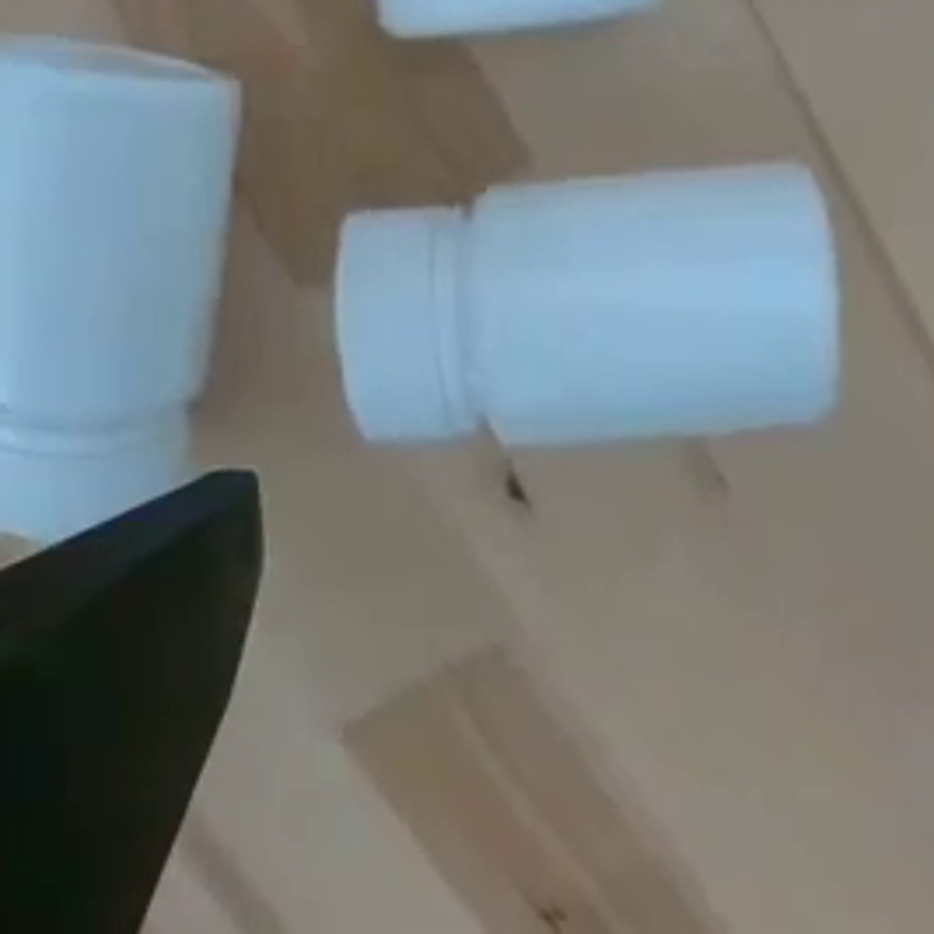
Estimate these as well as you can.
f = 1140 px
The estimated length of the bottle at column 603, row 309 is 7.0 centimeters.
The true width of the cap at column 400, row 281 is 1.8 centimeters.
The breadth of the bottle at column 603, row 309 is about 3.8 centimeters.
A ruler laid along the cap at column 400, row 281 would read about 3.4 centimeters.
